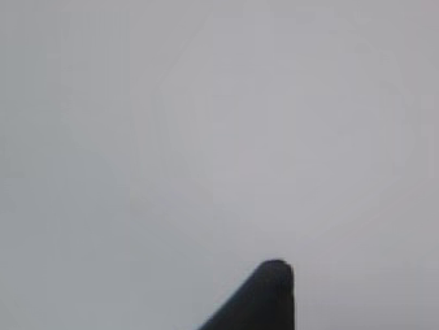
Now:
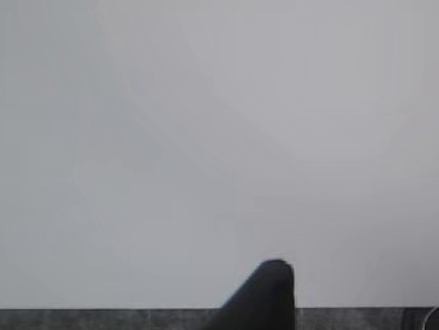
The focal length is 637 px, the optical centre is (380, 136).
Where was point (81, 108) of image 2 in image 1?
[31, 242]
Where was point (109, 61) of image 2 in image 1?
[63, 195]
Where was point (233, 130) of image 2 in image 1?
[184, 262]
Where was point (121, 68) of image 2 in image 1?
[75, 201]
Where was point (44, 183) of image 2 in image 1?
out of view
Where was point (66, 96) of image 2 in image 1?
[17, 231]
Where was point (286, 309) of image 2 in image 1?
on the gripper
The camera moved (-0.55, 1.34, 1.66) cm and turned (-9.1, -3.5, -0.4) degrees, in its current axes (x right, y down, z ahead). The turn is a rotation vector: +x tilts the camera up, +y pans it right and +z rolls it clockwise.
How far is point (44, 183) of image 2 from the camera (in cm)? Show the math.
Same point in image 1: out of view, so can't triangulate
Depth by eye ~ 32.8 cm
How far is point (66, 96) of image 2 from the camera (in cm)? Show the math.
Same point in image 1: (17, 231)
Lens distortion: too large to triangulate
Depth by eye ~ 33.0 cm
